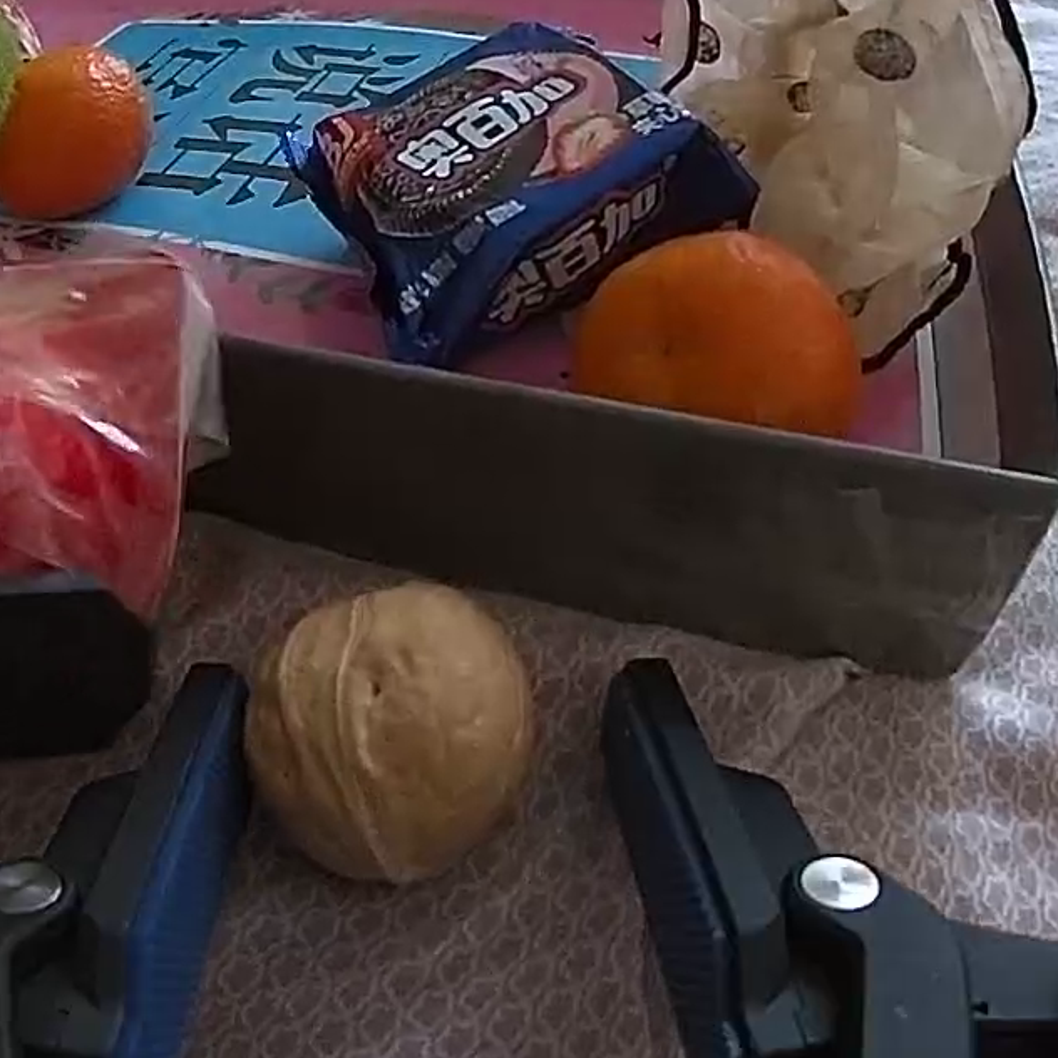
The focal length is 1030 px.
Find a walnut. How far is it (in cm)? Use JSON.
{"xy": [394, 724], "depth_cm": 10.0}
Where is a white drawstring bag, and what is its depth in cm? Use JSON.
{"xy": [864, 89], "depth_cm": 13.1}
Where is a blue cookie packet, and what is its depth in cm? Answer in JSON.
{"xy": [513, 191], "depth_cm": 15.1}
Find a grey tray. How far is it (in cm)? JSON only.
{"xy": [616, 491], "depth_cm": 12.2}
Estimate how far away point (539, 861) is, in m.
0.111
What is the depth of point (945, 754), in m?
0.117
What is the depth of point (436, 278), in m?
0.151
